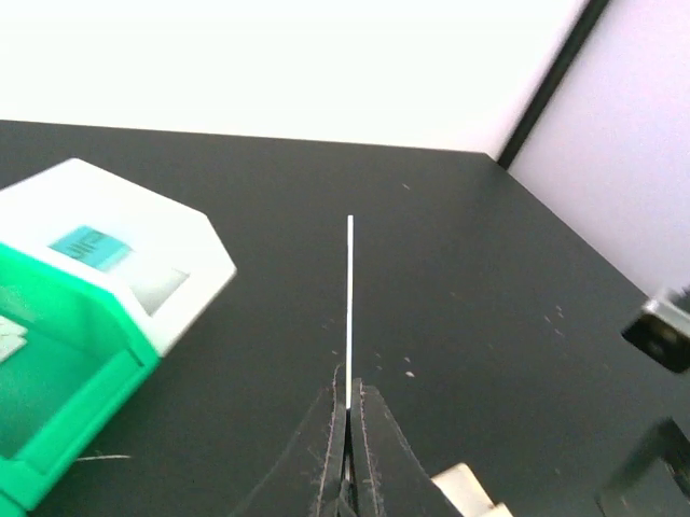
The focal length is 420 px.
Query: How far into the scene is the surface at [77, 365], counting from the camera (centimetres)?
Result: 33 cm.
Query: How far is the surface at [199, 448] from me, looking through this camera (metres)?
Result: 0.32 m.
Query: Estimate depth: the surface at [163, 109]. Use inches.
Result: 24 in.
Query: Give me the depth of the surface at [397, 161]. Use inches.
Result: 31 in.
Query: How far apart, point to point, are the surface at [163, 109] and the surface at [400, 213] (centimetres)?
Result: 38 cm.
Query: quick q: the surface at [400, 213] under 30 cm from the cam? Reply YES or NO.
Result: NO.
